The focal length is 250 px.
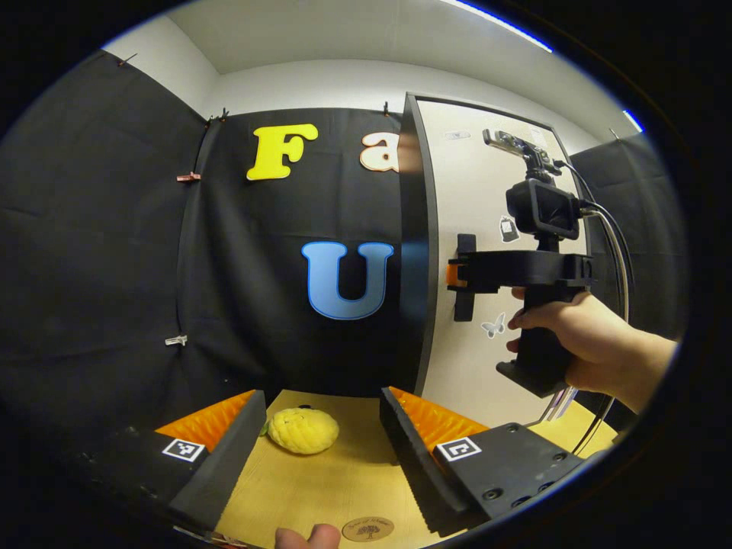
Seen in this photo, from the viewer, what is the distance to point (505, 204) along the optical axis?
0.36 metres

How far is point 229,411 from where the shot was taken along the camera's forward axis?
0.314 feet

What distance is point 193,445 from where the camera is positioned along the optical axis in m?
0.05

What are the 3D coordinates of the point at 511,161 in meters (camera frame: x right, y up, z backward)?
(0.288, 0.238, -0.356)

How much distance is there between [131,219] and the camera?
45.8 centimetres

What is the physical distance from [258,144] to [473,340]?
1045mm

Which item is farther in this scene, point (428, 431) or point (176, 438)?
point (428, 431)

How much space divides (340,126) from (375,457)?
1319 mm

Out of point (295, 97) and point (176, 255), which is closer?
point (176, 255)

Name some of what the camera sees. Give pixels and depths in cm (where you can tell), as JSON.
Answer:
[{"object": "table", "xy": [323, 488]}, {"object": "yellow plush toy", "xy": [302, 430], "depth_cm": 46.2}, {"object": "cabinet door", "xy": [483, 229], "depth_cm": 36.3}, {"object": "coaster", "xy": [367, 528]}]

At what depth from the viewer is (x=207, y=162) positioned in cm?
75.1

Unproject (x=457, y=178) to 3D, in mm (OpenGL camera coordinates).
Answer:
(161, 180, -365)

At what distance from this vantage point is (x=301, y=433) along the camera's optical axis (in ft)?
1.50

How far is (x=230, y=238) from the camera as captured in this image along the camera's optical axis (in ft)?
2.55

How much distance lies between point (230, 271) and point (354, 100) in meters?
1.03

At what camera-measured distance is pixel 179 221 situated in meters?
0.69

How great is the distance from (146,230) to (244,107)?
0.81 metres

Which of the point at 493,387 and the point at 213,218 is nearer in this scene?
the point at 493,387
